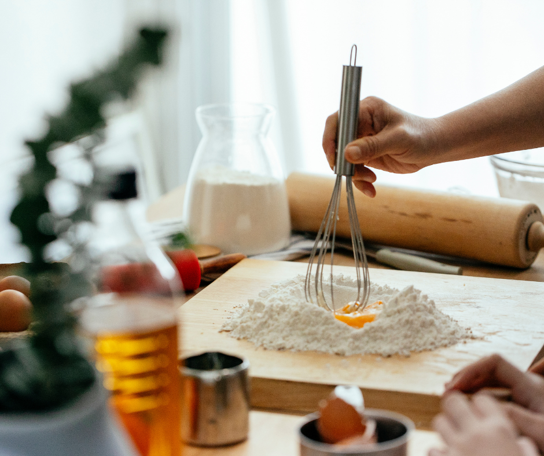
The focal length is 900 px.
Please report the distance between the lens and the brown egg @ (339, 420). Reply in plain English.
The distance from the camera to the brown egg @ (339, 420) comes out to 61.6cm.
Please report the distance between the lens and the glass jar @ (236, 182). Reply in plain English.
The distance from the camera to the glass jar @ (236, 182) comes out to 115.7cm.
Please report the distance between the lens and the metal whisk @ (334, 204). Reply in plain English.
The distance from the camera to the metal whisk @ (334, 204) comes out to 94.7cm.
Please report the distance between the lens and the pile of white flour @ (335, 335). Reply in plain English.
The distance from the camera to the pile of white flour @ (335, 335) comes out to 85.1cm.
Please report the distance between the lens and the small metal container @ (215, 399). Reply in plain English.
The distance from the camera to the small metal container @ (215, 399) comes out to 67.0cm.
